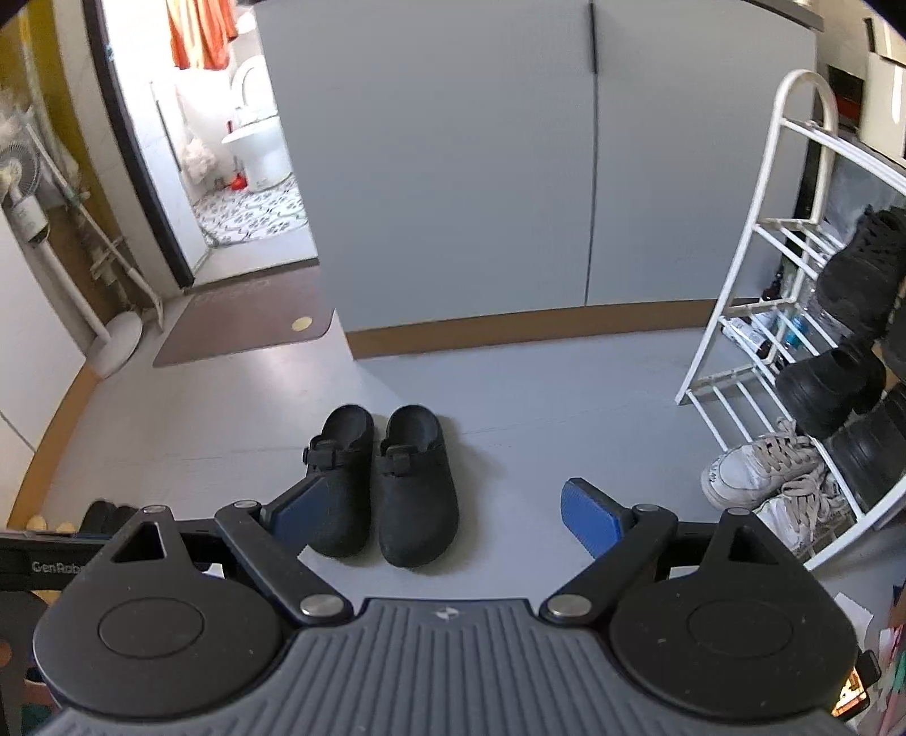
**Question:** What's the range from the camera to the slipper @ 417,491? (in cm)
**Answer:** approximately 58.5 cm

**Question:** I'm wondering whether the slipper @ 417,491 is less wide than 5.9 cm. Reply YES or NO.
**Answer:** NO

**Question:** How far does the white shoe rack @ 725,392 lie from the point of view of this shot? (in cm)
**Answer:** approximately 70.4 cm

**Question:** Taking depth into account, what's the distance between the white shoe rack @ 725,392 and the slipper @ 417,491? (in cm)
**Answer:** approximately 62.1 cm

